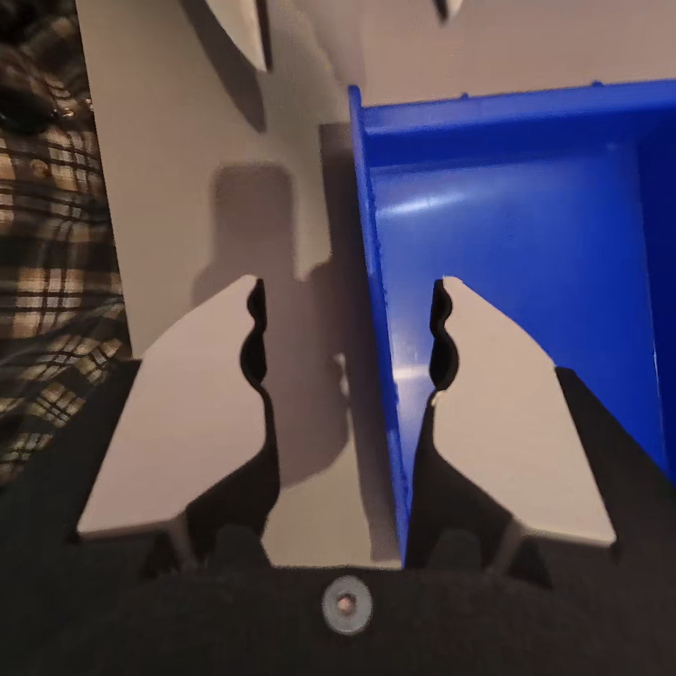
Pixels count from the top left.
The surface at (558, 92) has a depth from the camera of 21.9 cm.
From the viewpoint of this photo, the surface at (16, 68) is 28.9 cm away.
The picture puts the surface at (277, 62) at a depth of 26.3 cm.
